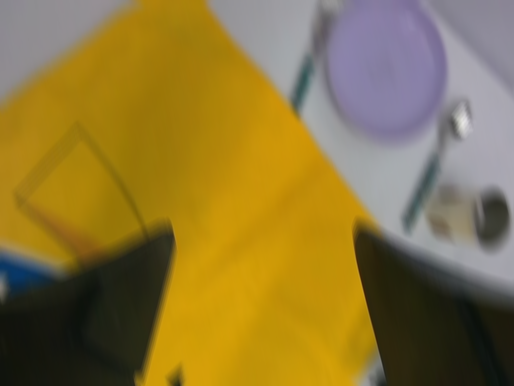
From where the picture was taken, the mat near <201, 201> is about 364 mm away.
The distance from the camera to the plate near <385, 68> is 441 mm.
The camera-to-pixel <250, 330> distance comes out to 394 mm.
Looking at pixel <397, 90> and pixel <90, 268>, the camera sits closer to pixel <90, 268>.
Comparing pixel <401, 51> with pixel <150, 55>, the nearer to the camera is pixel <150, 55>.
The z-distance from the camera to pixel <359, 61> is 426 mm.
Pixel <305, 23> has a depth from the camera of 397 mm.
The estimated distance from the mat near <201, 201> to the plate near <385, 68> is 318 mm.
